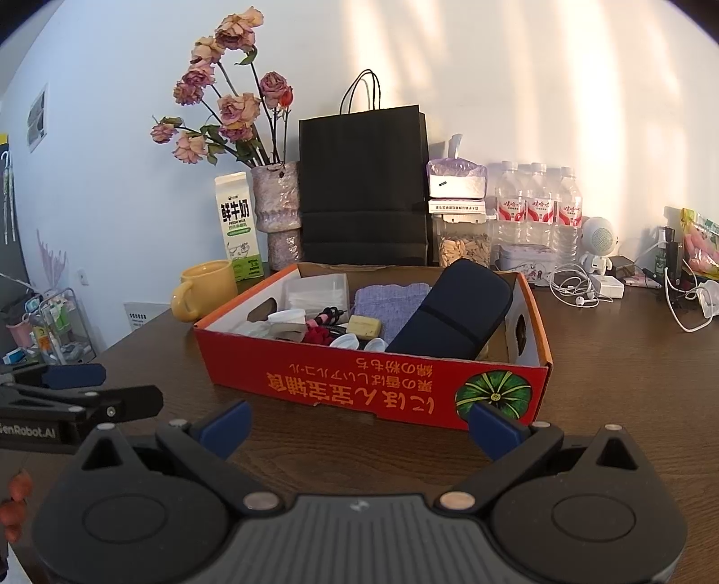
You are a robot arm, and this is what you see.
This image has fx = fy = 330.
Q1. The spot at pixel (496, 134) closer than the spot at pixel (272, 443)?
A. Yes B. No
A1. B

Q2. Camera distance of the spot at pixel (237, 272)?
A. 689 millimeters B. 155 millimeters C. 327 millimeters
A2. A

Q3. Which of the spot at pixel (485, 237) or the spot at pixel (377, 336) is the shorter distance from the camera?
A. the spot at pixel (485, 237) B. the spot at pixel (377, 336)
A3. B

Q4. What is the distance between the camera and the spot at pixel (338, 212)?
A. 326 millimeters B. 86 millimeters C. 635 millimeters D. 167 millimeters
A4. C

